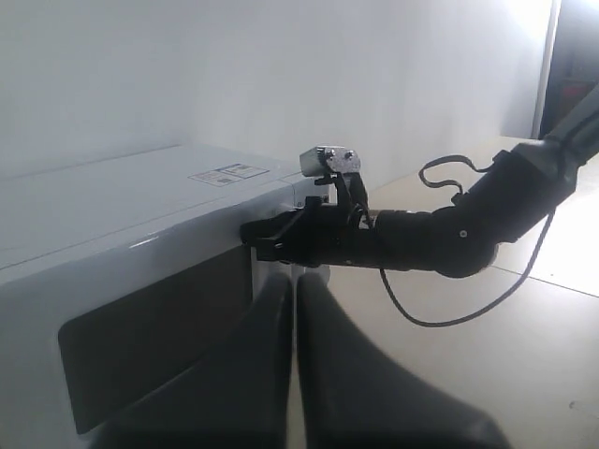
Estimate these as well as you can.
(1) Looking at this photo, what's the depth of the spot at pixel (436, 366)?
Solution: Approx. 24.5 inches
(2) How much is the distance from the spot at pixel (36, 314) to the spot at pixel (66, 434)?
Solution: Approx. 4.5 inches
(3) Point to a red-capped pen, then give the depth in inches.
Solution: I can't find the red-capped pen in this picture.
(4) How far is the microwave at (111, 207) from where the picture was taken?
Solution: Approx. 19.0 inches
